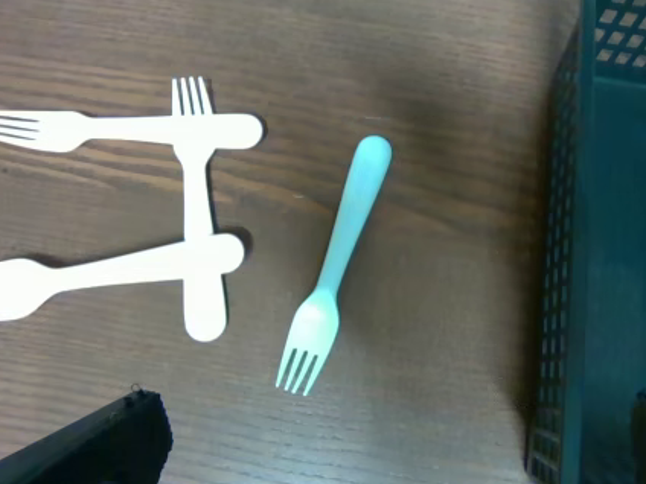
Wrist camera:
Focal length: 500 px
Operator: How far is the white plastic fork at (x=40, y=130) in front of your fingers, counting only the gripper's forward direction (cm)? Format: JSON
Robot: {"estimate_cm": 22.9}
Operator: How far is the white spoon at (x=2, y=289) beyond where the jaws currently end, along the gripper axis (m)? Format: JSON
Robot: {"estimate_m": 0.160}
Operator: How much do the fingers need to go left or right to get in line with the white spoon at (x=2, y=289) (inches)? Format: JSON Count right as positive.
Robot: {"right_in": -8.5}
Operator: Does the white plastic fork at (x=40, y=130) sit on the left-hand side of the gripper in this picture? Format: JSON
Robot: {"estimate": true}
